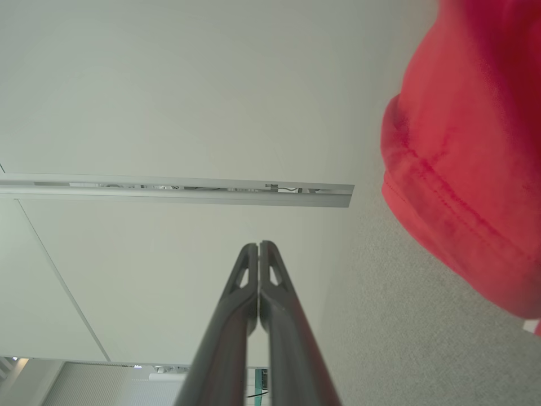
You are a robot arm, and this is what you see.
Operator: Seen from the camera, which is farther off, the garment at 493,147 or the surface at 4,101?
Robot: the surface at 4,101
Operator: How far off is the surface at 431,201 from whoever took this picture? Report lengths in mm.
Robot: 134 millimeters
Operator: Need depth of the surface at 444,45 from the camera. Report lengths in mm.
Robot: 142 millimeters
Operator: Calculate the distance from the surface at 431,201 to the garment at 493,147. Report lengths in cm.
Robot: 3.4 centimeters
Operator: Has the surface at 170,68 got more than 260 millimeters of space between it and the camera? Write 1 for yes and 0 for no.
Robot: 1
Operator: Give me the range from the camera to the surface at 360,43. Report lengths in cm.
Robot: 61.0 centimeters
